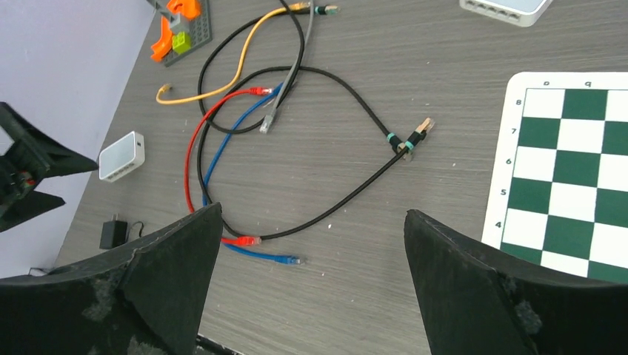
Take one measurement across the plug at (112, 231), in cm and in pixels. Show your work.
Real span ≈ 4.3 cm
Edge pixels: (101, 230), (126, 234)
Span in pixels = √((126 − 101)² + (234 − 230)²) = 25 px
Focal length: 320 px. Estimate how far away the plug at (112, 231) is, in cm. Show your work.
Distance = focal length × real span ÷ span in pixels = 320 × 4.3 ÷ 25 = 55.0 cm
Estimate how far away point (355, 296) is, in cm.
38.7
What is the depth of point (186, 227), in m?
0.11
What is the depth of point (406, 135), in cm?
42.0
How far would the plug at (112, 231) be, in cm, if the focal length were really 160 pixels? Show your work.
Distance = focal length × real span ÷ span in pixels = 160 × 4.3 ÷ 25 = 27.5 cm
